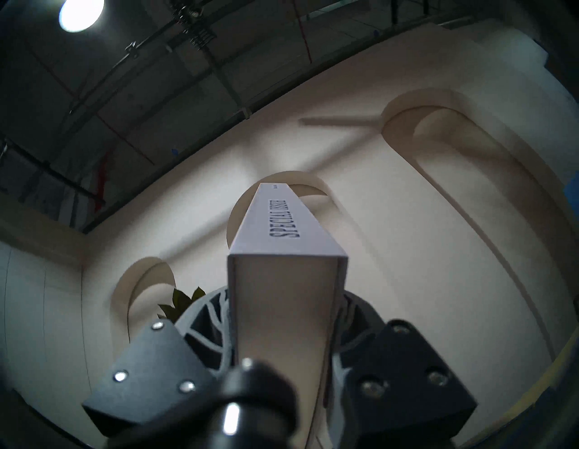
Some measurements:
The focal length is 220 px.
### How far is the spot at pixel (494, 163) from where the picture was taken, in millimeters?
Somewhere near 1277 millimeters.

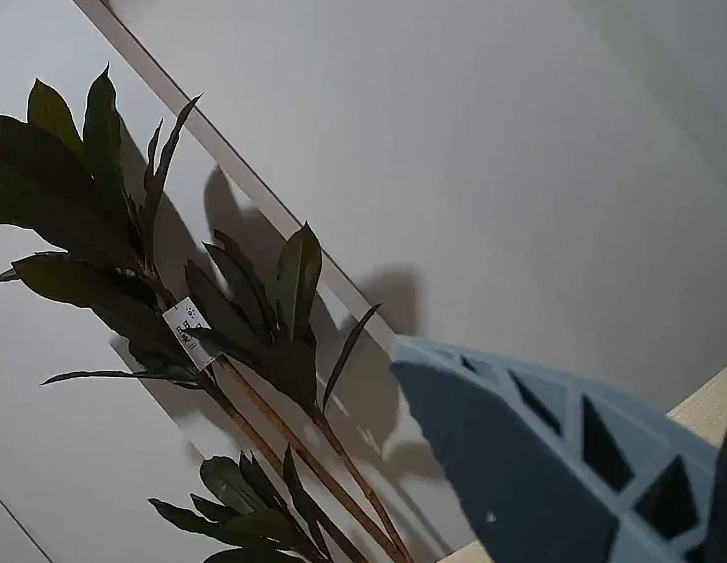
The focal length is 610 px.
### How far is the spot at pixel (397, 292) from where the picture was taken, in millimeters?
Somewhere near 1511 millimeters.

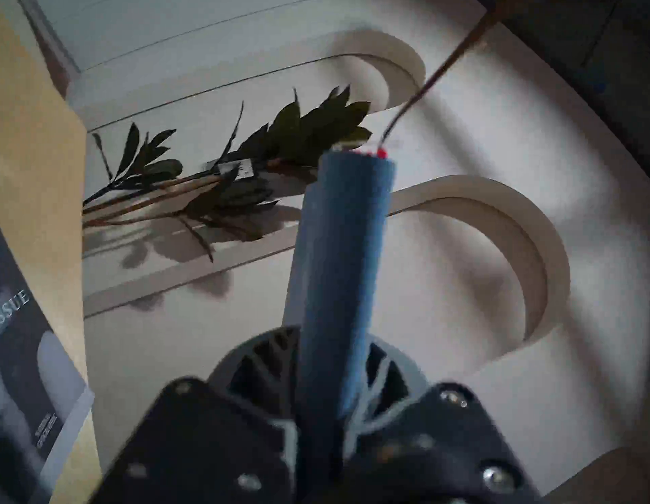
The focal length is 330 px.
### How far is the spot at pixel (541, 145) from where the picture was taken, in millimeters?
Somewhere near 1557 millimeters.

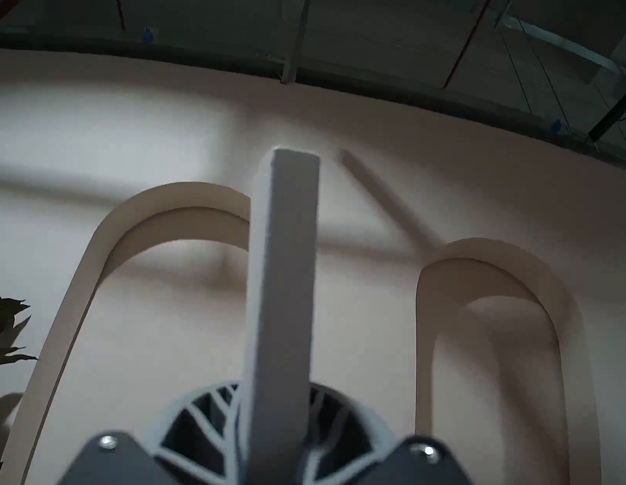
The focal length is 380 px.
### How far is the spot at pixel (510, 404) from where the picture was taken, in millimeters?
Somewhere near 1520 millimeters.

